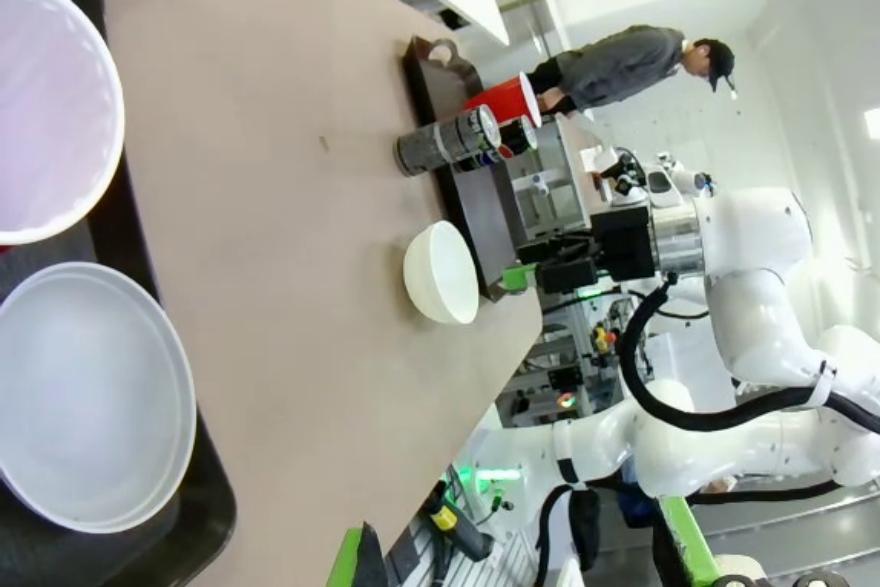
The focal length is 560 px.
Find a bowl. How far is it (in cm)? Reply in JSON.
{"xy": [437, 265], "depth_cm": 58.6}
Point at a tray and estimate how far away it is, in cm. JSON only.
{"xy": [59, 572], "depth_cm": 19.8}
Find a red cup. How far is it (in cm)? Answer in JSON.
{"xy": [515, 101], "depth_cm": 80.8}
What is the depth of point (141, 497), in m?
0.237
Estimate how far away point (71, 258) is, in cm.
24.5
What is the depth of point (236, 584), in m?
0.317
